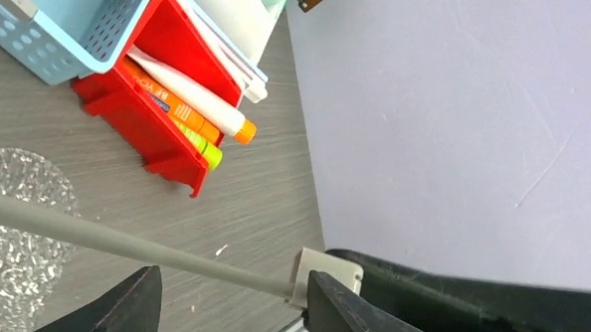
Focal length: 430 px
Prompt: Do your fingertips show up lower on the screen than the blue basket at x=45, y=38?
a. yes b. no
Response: a

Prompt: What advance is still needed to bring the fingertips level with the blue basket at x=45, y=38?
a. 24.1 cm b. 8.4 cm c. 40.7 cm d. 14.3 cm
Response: a

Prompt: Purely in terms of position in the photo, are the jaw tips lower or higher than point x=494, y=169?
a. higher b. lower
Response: b

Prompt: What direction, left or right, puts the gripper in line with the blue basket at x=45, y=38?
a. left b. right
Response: a

